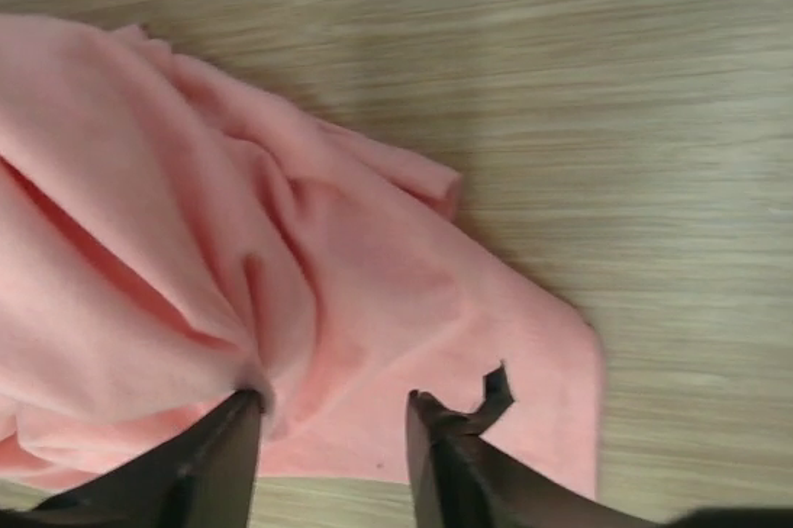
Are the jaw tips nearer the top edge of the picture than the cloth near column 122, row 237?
no
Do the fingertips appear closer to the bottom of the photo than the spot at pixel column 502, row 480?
no
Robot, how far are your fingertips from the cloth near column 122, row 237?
0.066 metres
